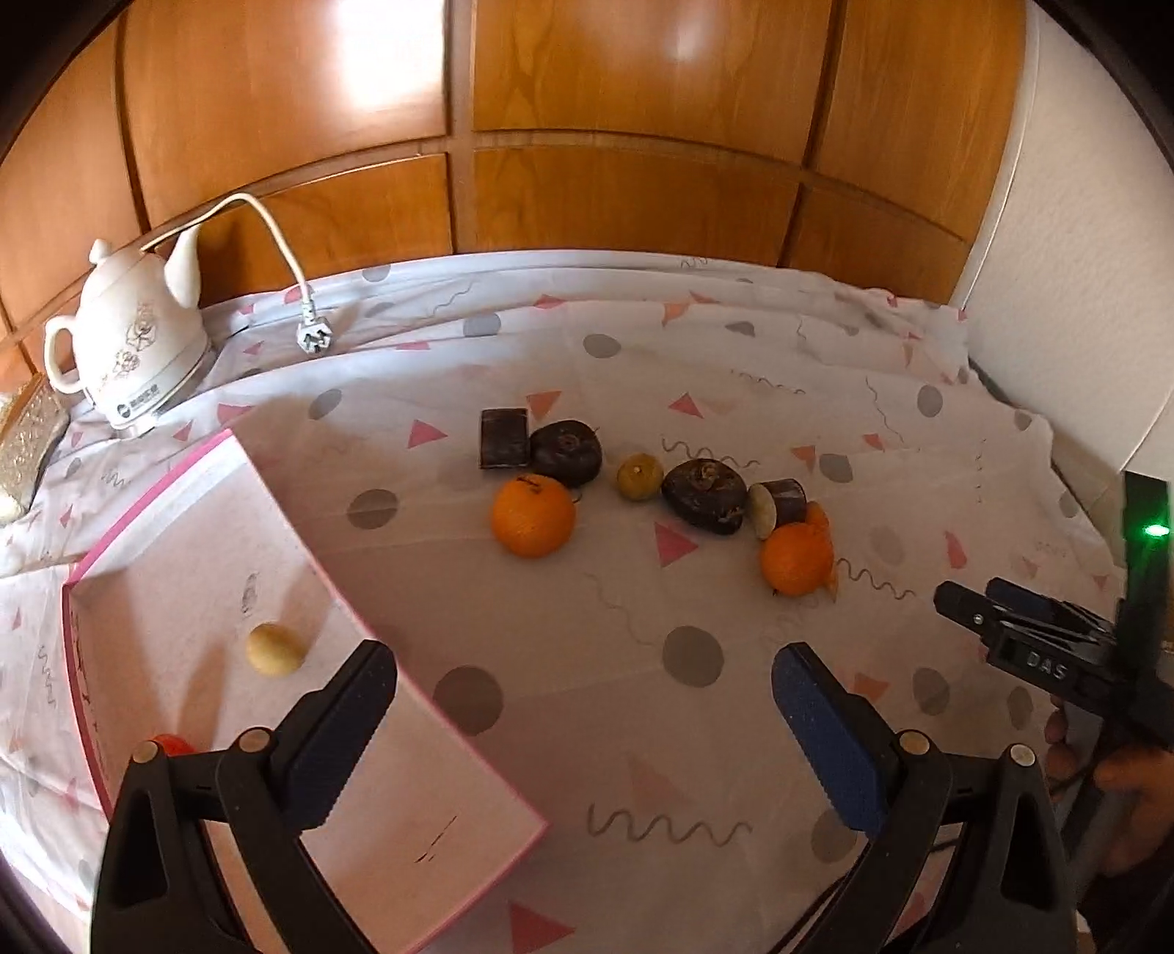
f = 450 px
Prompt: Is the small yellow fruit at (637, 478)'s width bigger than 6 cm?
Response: No.

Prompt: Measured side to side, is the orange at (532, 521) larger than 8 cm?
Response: No.

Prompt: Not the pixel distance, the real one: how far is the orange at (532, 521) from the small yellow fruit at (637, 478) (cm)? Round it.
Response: 7

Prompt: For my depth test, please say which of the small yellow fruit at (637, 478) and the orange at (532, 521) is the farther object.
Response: small yellow fruit

